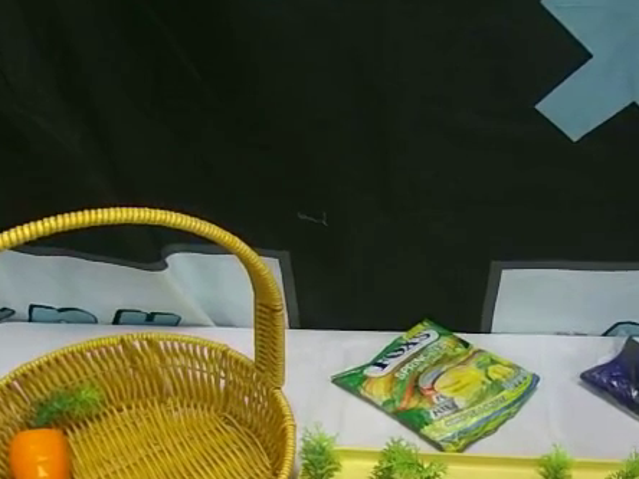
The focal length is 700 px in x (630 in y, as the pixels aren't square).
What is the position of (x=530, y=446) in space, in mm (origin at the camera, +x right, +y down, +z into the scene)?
(184, 201, 577)

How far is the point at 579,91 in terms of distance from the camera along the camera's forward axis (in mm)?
512

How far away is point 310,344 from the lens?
2.365 ft

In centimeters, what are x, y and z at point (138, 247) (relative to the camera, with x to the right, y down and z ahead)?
(-15.7, 1.0, 63.8)

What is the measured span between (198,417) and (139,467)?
0.070 metres

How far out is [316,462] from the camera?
542 millimetres

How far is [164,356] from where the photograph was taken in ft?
1.992

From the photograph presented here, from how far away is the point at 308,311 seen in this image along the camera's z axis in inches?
27.72

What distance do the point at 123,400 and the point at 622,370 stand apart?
0.456 metres

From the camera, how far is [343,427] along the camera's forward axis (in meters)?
0.602

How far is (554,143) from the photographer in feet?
1.787

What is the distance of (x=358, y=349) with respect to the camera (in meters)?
0.685

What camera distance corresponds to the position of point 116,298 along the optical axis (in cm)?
70.8

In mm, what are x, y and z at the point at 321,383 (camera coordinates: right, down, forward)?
(1, 153, 657)
